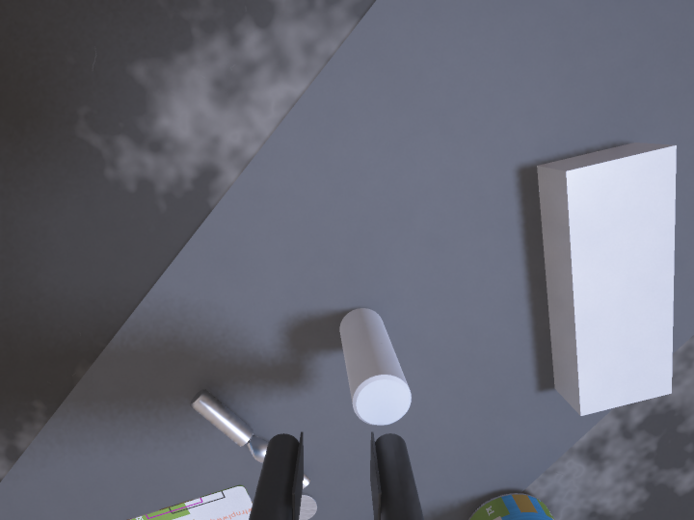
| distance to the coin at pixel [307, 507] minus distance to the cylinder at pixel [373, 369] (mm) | 84 |
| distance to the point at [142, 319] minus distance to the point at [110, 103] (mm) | 27 |
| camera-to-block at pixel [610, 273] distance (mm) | 196 |
